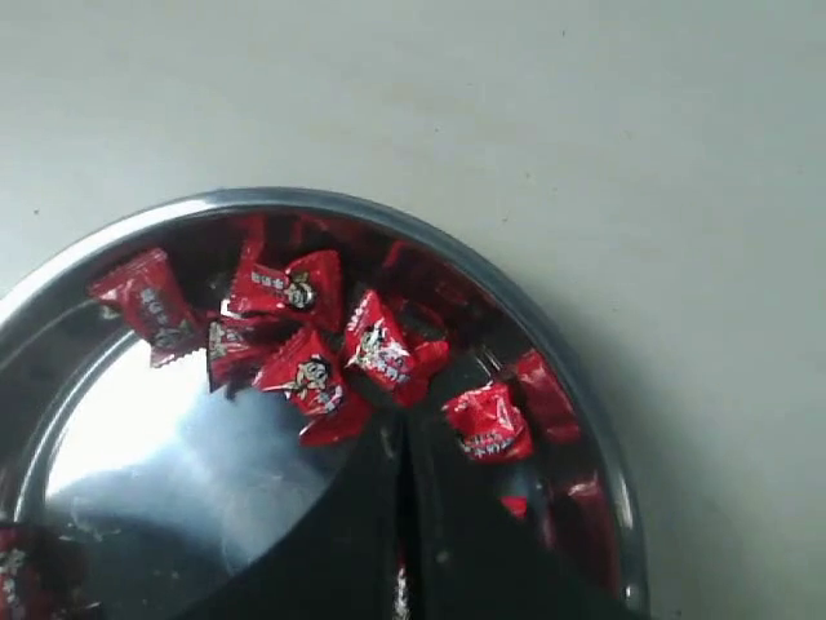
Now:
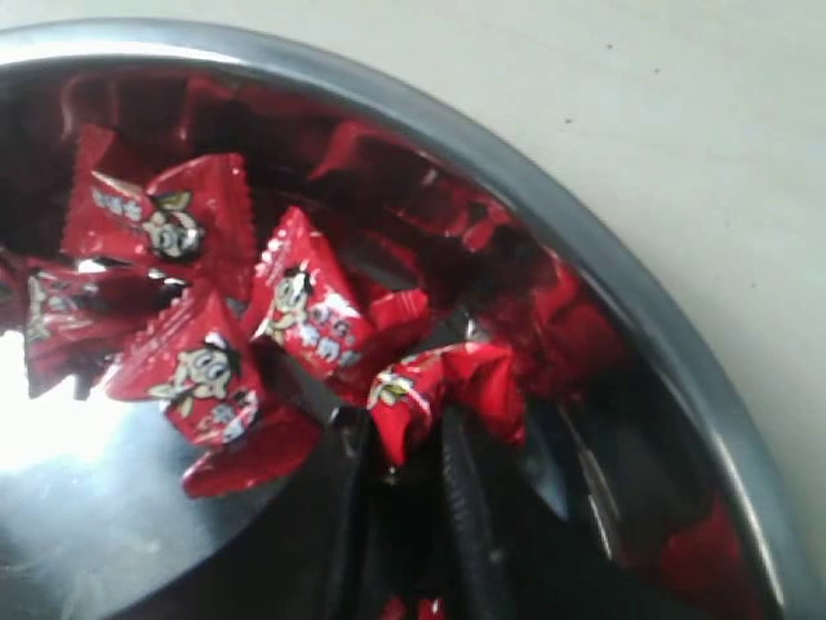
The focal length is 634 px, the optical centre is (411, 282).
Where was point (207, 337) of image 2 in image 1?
[312, 355]
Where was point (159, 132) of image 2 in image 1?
[285, 241]
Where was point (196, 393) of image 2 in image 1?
[309, 386]
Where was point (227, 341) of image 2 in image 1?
[323, 357]
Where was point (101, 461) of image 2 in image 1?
[248, 427]
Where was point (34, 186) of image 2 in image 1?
[211, 269]
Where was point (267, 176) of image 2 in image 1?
[344, 263]
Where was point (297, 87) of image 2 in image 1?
[366, 226]
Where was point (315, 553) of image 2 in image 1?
on the gripper
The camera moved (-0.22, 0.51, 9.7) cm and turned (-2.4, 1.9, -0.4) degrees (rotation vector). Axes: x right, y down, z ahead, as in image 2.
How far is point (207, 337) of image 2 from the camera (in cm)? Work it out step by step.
Same point in image 1: (312, 355)
Lens distortion: small
Corrected for the turn = (312, 355) rotated by (2.4, -1.9, 0.4) degrees = (290, 328)
Shift in x = 290 − 207 = 83 px
Pixels from centre = 290 − 411 = -121 px
Depth = (focal length × move right − pixels from centre × move ahead) / shift = (634 × (-0.22) − (-121) × 9.7) / 83 = (-139.48 − (-1173.7)) / 83 = 1034.22 / 83 = 12.5 cm
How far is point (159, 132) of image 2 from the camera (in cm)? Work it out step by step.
Same point in image 1: (285, 241)
Lens distortion: small
Corrected for the turn = (285, 241) rotated by (2.4, -1.9, 0.4) degrees = (263, 213)
Shift in x = 263 − 159 = 104 px
Pixels from centre = 263 − 411 = -148 px
Depth = (focal length × move right − pixels from centre × move ahead) / shift = (634 × (-0.22) − (-148) × 9.7) / 104 = (-139.48 − (-1435.6)) / 104 = 1296.12 / 104 = 12.5 cm
